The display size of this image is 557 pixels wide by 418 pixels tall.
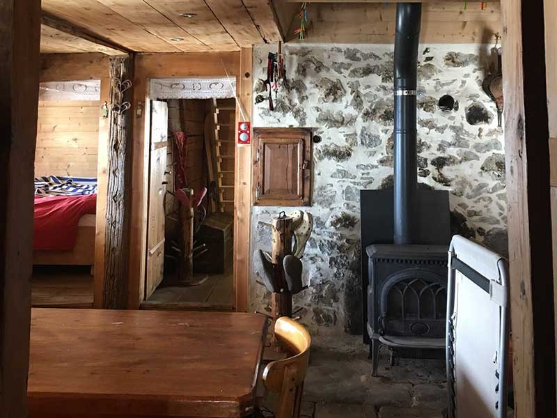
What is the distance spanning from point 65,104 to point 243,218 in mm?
3988

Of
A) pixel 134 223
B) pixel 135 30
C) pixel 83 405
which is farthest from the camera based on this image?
pixel 134 223

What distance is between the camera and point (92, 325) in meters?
1.79

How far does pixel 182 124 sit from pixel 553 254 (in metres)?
5.12

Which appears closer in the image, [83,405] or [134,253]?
[83,405]

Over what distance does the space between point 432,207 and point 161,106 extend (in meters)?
2.67

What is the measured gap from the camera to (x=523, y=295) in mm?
923

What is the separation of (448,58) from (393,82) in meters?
0.49

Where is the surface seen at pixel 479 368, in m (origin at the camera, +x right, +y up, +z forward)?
(0.72, -0.57, 1.54)

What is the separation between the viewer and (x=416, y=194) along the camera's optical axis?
3.29 meters

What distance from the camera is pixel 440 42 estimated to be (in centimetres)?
349

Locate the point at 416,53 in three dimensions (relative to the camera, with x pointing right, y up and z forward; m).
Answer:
(1.02, 1.15, 3.20)

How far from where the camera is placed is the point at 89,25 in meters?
3.02

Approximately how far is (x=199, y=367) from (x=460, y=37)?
3.30 metres

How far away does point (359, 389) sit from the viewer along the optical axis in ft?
8.99

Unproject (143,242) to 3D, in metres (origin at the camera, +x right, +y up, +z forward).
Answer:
(-1.20, -0.30, 3.85)

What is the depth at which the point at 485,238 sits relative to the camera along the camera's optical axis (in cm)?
352

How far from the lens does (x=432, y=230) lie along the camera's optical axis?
338 cm

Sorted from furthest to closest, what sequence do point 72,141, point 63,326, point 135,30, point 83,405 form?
1. point 72,141
2. point 135,30
3. point 63,326
4. point 83,405

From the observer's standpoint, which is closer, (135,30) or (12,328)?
(12,328)

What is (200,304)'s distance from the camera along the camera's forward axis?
383 cm

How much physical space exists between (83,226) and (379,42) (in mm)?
3329

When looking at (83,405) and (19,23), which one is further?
(83,405)
